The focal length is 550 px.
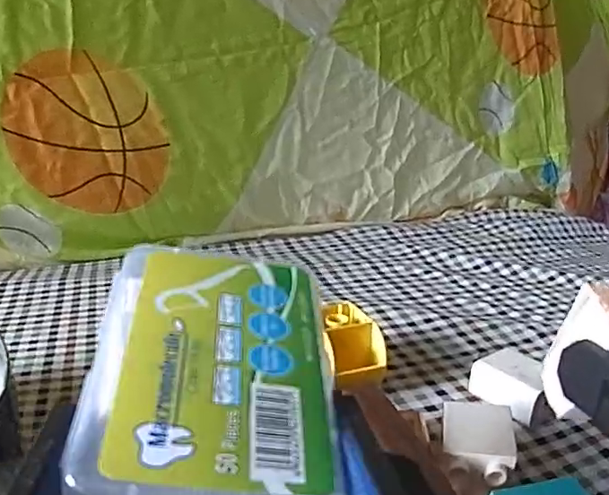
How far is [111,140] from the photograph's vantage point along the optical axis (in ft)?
1.552

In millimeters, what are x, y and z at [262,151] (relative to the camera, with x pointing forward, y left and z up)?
(543, 41, 96)

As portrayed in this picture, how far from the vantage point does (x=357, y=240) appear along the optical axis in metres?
0.576

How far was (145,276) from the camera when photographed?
0.126 metres

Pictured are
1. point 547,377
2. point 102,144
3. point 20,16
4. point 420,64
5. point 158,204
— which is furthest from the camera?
point 420,64

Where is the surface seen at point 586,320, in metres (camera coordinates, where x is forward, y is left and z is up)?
(0.147, -0.085, -0.020)

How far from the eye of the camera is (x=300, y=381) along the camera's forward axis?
4.40 inches

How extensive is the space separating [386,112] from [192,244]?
255 millimetres

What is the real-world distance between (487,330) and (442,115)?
1.070ft

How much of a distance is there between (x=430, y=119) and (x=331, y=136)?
0.431ft

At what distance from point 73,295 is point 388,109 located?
0.382 meters

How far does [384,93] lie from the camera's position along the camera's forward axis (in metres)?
0.583

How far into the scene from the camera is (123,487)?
0.083 metres

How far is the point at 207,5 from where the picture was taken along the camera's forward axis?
1.567ft

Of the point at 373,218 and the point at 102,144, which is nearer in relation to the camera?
the point at 102,144

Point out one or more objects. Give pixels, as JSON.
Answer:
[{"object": "clear floss box", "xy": [212, 403]}]

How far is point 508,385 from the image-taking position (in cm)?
27.4

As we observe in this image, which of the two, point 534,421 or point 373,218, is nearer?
point 534,421
